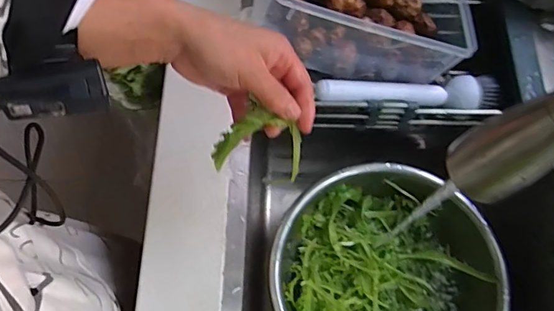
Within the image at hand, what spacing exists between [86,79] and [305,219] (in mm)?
345

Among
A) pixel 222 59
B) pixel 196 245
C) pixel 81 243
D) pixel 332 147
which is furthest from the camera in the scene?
pixel 332 147

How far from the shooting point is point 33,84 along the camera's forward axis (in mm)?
298

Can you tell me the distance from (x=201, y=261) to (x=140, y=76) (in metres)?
0.289

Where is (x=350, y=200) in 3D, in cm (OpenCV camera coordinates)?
(10.7, 6.5, 65.8)

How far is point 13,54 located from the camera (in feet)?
0.974

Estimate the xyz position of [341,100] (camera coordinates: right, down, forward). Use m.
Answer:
(0.082, -0.070, 0.573)

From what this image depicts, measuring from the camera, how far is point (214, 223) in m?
0.502

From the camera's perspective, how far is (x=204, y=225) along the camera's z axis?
50.2 centimetres

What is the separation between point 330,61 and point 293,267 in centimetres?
29.0

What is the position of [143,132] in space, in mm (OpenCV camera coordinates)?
(-182, -31, 610)

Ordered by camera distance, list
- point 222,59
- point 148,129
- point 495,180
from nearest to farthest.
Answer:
point 495,180 → point 222,59 → point 148,129

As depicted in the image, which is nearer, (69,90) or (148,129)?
(69,90)

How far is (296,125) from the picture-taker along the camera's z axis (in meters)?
0.380

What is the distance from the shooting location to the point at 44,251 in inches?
15.64

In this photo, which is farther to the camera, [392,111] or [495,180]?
[392,111]

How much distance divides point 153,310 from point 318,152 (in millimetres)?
588

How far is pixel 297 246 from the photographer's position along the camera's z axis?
64.7 centimetres

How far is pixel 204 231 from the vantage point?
0.500 m

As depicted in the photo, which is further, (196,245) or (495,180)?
(196,245)

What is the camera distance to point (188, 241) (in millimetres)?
498

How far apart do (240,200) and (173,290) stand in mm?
121

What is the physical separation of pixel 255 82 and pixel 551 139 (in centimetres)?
20.2
